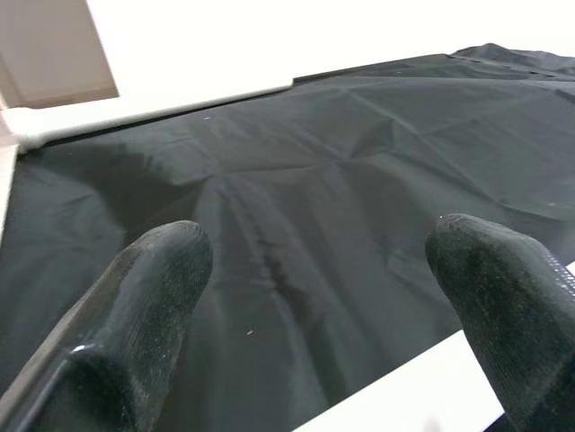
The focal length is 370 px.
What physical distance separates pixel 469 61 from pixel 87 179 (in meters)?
0.626

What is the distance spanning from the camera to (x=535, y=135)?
41.1 cm

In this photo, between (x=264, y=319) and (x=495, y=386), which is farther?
(x=264, y=319)

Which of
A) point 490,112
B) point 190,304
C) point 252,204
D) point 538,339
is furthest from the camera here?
point 490,112

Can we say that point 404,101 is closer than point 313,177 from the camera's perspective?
No

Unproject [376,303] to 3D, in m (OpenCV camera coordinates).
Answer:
(0.053, 0.055, 0.229)

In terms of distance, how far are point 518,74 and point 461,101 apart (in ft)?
0.592

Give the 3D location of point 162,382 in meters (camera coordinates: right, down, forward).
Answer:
(-0.026, 0.034, 0.073)

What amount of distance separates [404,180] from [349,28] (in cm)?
32.7

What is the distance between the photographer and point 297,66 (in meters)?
0.545

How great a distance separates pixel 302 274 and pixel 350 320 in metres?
0.047

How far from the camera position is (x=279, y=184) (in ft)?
1.096

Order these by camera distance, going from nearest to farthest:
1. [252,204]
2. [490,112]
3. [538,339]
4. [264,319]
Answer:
[538,339]
[264,319]
[252,204]
[490,112]

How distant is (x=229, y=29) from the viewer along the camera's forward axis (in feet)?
1.585

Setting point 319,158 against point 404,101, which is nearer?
point 319,158

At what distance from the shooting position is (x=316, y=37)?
53.6 cm

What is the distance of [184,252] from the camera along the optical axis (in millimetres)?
84

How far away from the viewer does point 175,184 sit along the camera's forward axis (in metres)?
0.340

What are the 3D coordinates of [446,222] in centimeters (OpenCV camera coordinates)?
(3.9, 0.2, 9.2)

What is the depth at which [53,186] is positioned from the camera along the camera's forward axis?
357 millimetres

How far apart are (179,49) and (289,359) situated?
0.427m

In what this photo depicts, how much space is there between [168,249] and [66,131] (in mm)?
435

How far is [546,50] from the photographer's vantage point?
28.46 inches
